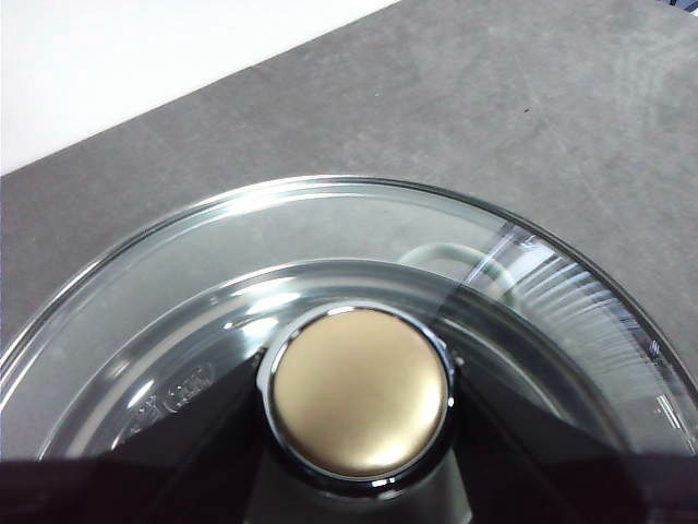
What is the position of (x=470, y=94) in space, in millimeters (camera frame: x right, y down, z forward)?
(132, -197, 580)

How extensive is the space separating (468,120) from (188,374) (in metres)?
0.47

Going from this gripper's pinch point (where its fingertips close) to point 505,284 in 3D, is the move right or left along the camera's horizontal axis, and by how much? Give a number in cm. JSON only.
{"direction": "right", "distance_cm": 5.2}

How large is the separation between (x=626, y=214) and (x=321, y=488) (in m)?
0.46

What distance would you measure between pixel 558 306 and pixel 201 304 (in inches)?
4.83

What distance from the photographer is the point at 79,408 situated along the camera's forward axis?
0.497 ft

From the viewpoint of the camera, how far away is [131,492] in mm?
63

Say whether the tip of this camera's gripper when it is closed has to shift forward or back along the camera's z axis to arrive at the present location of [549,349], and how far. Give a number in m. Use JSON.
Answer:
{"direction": "forward", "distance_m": 0.029}

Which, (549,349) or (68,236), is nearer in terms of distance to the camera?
(549,349)

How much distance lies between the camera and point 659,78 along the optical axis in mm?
596

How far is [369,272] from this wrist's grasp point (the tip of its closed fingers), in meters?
0.05

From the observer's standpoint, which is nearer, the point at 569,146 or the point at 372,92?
the point at 569,146

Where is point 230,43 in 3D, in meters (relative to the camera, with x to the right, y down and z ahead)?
(-0.150, -0.261, 0.591)

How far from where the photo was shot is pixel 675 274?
0.42 meters

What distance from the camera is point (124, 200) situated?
0.48 meters

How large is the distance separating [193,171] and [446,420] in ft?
1.51

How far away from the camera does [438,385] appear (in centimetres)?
10.1

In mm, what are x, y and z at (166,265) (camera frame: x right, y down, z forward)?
(-67, 1, 175)

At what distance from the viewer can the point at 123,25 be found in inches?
19.62

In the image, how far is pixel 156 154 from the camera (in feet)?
1.71

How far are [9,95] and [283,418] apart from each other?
1.703 ft

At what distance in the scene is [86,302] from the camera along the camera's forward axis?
165mm

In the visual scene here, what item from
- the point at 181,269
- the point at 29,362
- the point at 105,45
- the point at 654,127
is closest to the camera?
the point at 29,362

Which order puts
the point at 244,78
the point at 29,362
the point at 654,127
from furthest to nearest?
the point at 244,78
the point at 654,127
the point at 29,362

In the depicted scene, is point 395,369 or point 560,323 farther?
point 560,323

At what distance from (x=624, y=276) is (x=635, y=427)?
30.8 centimetres

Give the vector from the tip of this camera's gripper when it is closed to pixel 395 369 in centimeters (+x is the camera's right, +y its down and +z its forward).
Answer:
(0.8, -0.5, -3.1)
